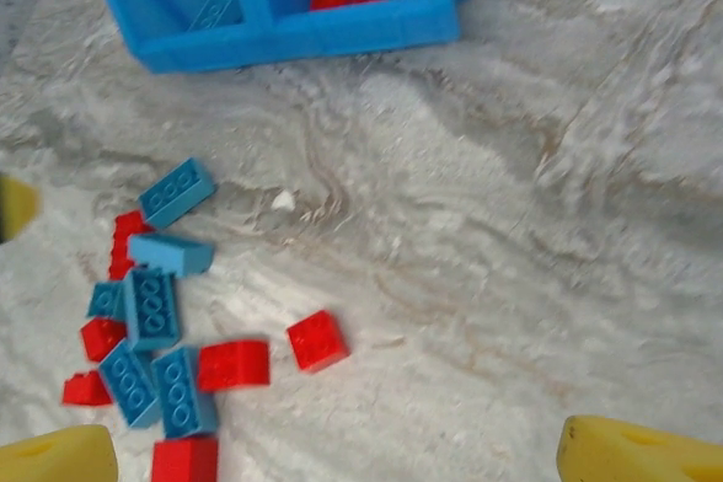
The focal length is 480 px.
The way the small red brick @ column 317, row 339 must go, vertically in the frame, to land at the bin @ column 293, row 39 is up.
To line the bin @ column 293, row 39 up with the gripper, the robot's other arm would have to move it in this image to the right.
